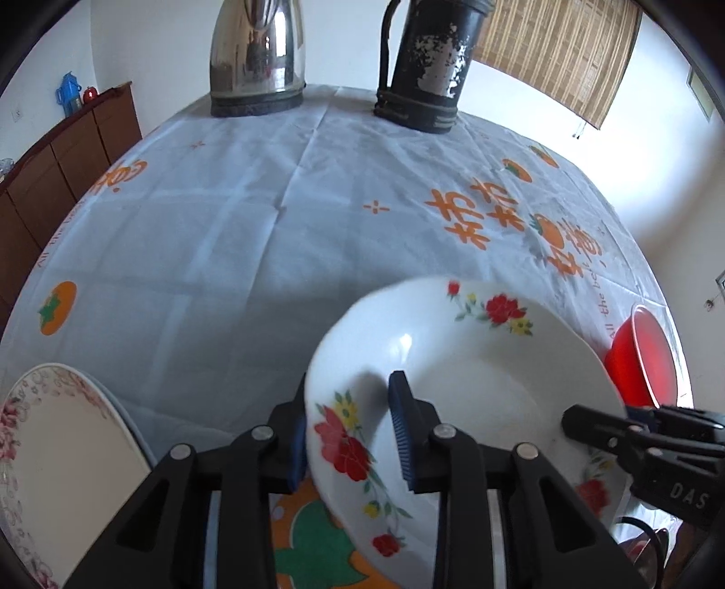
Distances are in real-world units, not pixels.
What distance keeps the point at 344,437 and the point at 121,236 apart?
9.60 inches

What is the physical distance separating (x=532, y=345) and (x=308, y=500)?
156 millimetres

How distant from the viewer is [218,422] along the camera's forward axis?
0.397ft

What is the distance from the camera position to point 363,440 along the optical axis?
108 millimetres

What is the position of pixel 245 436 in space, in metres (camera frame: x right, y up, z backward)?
(-0.034, -0.039, -0.075)

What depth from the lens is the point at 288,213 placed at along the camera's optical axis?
0.667 feet

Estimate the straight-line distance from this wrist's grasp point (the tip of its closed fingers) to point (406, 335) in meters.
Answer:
0.036

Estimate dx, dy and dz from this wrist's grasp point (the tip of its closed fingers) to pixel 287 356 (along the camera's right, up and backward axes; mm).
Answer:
(-36, 10, -15)

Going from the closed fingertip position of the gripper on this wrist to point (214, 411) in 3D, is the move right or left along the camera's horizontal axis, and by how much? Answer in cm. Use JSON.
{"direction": "left", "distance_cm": 7.2}

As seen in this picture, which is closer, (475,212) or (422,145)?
(475,212)

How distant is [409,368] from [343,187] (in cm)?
16.9

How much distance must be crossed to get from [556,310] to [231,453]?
0.248 metres

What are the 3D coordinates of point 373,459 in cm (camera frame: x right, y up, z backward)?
(0.8, -6.4, -10.7)

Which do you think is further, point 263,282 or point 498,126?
point 498,126

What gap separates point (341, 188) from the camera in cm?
22.9

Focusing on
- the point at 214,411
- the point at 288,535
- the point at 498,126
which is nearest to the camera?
the point at 288,535

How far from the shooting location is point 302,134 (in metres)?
0.284

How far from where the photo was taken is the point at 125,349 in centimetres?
12.9

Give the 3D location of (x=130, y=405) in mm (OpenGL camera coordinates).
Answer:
(-128, -55, -113)

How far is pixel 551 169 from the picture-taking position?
0.395 metres

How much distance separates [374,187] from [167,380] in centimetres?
22.3

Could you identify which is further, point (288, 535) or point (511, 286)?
point (511, 286)

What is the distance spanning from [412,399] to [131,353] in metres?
0.162

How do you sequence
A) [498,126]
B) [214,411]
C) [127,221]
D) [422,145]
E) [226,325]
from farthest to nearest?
[498,126] > [422,145] > [127,221] > [226,325] > [214,411]

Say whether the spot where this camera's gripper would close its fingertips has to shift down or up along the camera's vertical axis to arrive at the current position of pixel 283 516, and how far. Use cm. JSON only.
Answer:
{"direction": "down", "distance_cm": 6.4}

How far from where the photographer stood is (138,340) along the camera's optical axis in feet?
0.438

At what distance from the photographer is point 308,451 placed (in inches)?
3.13
